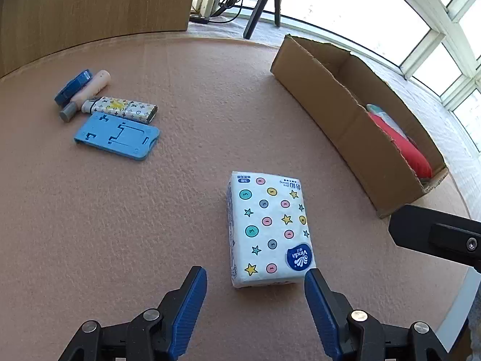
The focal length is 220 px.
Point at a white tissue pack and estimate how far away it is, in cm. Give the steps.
Pixel: (269, 232)
Edge pixels: (229, 230), (308, 225)
Apparent size = sqrt((308 - 229)^2 + (230 - 225)^2) = 79 px
Actual size ≈ 5.3 cm
Distance = focal length * actual size / apparent size = 220 * 5.3 / 79 = 14.8 cm
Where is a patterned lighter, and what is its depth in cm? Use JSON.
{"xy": [125, 108], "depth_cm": 16.6}
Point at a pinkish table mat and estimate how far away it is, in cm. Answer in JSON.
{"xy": [146, 218], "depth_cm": 14.5}
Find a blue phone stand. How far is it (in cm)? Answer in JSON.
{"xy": [117, 135], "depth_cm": 15.7}
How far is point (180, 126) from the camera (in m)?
0.188
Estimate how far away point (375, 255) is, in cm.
19.7
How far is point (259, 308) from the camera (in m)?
0.144
